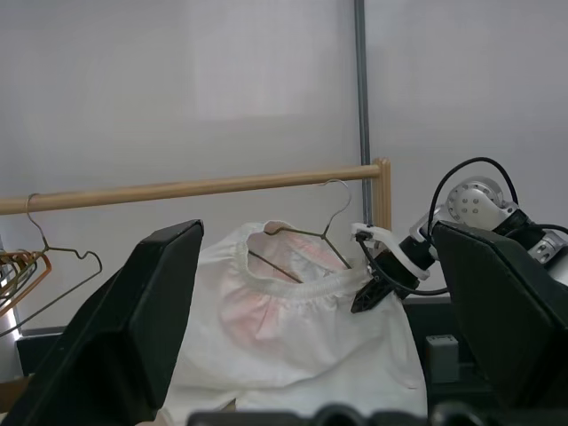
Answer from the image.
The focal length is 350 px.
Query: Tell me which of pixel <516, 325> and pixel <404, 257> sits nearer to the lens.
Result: pixel <516, 325>
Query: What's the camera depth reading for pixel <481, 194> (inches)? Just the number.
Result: 15.6
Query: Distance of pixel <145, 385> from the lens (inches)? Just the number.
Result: 2.7
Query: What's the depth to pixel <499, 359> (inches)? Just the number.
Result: 3.0
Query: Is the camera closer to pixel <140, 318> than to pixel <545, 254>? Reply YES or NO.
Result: YES
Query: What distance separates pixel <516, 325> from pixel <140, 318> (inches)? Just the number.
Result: 2.9
